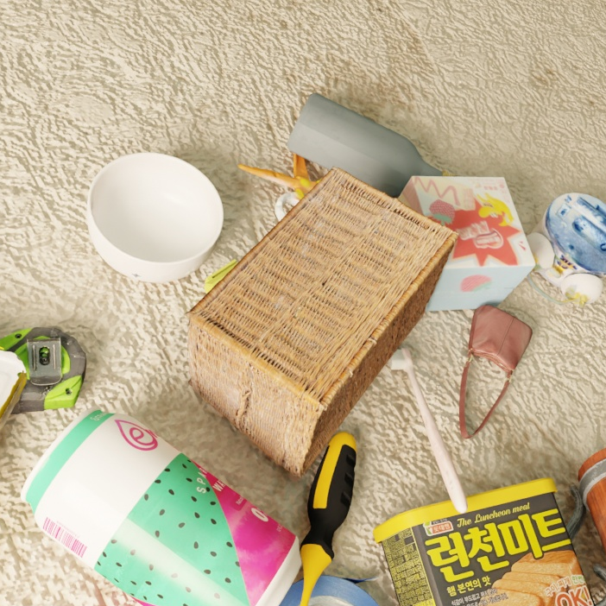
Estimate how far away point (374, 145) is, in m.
0.707
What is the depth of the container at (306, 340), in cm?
58.7
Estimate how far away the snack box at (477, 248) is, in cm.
69.1
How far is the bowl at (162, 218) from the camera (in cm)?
62.8
